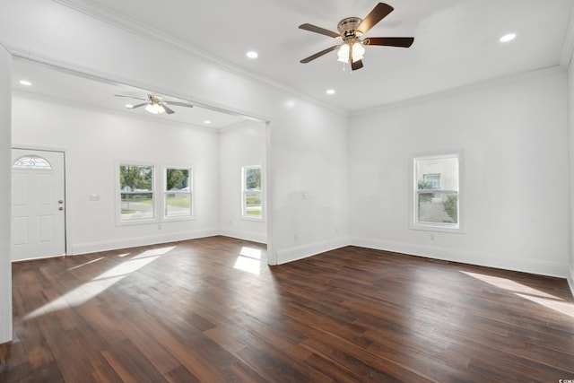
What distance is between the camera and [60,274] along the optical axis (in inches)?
166

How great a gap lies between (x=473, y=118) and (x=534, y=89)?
86cm

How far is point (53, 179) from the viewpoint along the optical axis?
544cm

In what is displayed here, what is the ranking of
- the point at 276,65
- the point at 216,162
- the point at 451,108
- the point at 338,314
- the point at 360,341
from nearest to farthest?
1. the point at 360,341
2. the point at 338,314
3. the point at 276,65
4. the point at 451,108
5. the point at 216,162

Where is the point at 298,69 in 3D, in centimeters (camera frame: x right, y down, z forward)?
(18, -194, 425)

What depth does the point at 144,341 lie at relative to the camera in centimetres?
236

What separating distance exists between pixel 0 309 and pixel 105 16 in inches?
115

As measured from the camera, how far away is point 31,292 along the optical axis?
11.4ft

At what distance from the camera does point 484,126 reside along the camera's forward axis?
186 inches

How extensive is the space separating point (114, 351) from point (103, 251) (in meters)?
4.45

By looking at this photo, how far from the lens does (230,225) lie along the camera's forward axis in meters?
7.78

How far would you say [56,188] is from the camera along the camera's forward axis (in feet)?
18.0

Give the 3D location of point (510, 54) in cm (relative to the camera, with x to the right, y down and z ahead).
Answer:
(314, -193, 375)

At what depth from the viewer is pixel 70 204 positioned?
5.58 m

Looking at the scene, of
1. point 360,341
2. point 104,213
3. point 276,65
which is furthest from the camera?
point 104,213

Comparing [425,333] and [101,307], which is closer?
[425,333]

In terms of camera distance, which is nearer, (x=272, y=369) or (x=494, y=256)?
(x=272, y=369)

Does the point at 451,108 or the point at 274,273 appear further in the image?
the point at 451,108

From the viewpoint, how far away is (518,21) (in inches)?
119

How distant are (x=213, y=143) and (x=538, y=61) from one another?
723 cm

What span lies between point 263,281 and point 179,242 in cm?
385

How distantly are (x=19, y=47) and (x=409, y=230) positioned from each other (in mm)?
6259

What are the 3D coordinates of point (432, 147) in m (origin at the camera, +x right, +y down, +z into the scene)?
(2.90, -0.88, 5.32)
